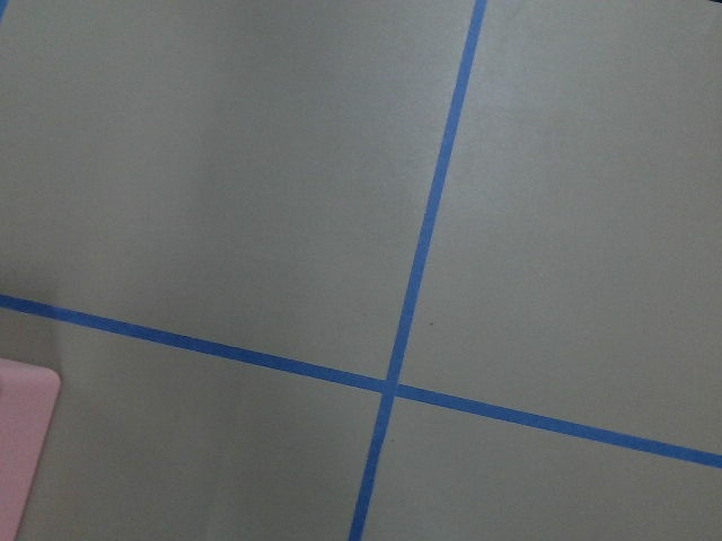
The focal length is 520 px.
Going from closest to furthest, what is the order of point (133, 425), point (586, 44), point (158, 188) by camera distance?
point (133, 425) < point (158, 188) < point (586, 44)

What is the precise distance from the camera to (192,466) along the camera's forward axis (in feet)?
1.300

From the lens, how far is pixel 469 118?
44.7 centimetres

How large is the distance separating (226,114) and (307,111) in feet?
0.223

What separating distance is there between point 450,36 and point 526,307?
244 millimetres

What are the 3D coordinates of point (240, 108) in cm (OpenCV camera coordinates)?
(-10.1, -13.5, 43.8)

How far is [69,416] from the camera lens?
15.63 inches

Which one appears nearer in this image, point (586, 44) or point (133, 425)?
point (133, 425)

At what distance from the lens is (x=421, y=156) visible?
0.440 m

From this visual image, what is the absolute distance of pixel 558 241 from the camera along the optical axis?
1.425 feet

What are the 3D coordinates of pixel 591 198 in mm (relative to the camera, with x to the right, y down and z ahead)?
(195, -59, 441)

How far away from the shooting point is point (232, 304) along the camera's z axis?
1.362ft

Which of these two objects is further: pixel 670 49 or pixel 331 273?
pixel 670 49

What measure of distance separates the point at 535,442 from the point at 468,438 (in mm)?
53

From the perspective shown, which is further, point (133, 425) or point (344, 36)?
point (344, 36)

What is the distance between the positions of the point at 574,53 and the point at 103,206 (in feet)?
1.391

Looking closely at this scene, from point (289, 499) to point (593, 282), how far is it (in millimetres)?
299

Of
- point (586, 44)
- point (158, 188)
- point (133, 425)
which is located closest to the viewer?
point (133, 425)

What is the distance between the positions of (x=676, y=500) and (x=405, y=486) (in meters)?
0.215

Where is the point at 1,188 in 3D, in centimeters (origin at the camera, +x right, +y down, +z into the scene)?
(-29.1, -6.5, 42.0)

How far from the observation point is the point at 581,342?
1.389ft

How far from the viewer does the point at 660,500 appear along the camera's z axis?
0.408 m

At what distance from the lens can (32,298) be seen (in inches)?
16.09
